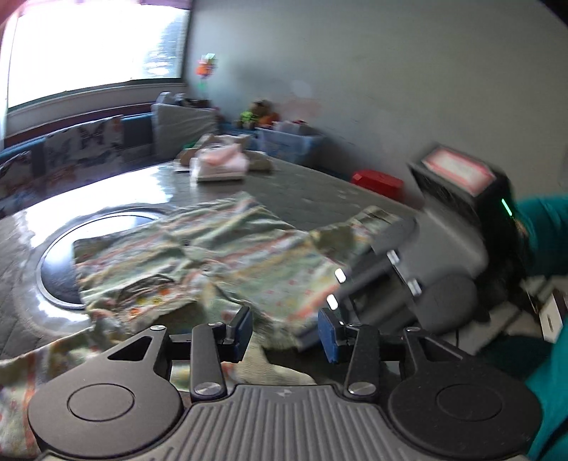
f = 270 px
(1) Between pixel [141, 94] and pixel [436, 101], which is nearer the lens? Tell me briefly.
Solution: Pixel [436, 101] is nearer the lens.
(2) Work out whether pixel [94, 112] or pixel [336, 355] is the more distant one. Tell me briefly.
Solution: My answer is pixel [94, 112].
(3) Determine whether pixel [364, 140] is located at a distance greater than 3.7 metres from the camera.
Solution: no
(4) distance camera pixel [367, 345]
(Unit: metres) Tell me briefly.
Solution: I'd estimate 0.09 metres.
